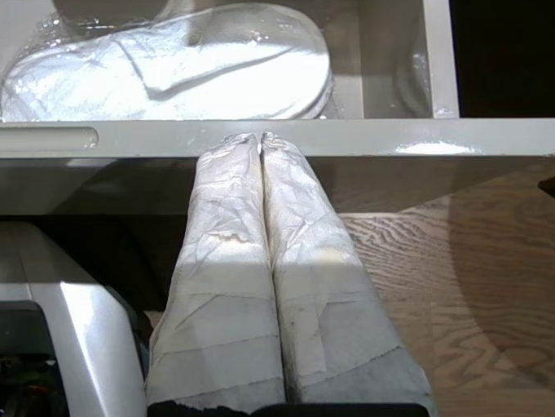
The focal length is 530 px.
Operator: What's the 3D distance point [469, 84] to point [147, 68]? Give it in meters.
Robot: 0.647 m
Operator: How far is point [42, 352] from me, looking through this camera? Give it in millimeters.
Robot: 541 mm
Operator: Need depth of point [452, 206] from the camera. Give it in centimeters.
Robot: 87.4 cm
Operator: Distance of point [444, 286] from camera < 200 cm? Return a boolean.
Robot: true
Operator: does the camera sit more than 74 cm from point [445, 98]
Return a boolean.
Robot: false
